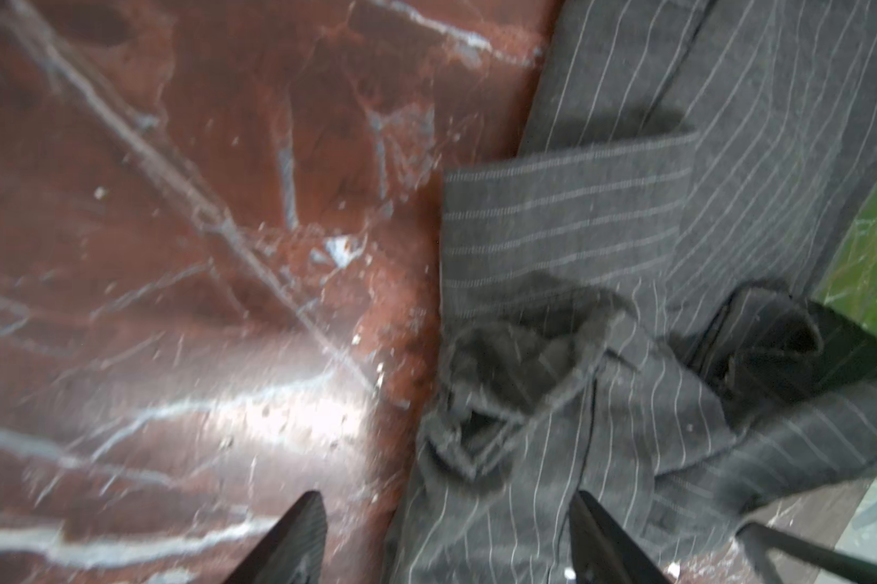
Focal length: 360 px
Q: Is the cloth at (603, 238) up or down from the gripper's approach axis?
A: up
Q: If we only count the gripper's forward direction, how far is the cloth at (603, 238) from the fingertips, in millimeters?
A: about 76 mm
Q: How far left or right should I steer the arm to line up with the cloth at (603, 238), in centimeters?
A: right by 6.3 cm
